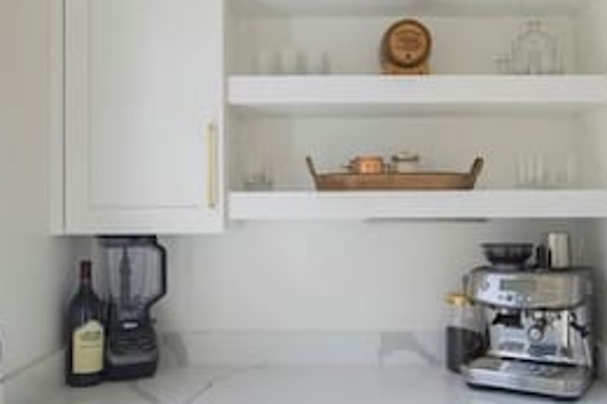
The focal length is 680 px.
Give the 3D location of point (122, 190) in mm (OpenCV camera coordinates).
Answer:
(-463, -27, 1768)

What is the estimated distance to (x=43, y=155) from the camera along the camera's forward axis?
1.74 meters

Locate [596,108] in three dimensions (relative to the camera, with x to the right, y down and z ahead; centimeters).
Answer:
(80, -25, 184)

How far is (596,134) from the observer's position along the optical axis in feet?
6.12

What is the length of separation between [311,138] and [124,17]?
0.63 meters

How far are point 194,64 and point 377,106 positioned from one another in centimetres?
49

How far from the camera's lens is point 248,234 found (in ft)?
6.83

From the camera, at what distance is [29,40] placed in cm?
167

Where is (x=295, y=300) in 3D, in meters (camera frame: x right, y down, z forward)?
(-0.02, 0.30, 2.07)

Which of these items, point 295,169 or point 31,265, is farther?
point 295,169

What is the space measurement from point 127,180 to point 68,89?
0.90 feet

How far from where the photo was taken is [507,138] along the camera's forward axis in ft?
6.75

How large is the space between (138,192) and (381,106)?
678mm

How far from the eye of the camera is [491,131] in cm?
206

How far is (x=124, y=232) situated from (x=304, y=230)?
0.56 metres

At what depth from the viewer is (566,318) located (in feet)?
5.47

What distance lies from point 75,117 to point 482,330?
124 centimetres

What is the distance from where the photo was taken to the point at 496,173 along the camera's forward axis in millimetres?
2047

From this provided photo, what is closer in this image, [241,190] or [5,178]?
[5,178]

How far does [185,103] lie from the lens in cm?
177

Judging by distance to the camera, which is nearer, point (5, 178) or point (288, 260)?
point (5, 178)
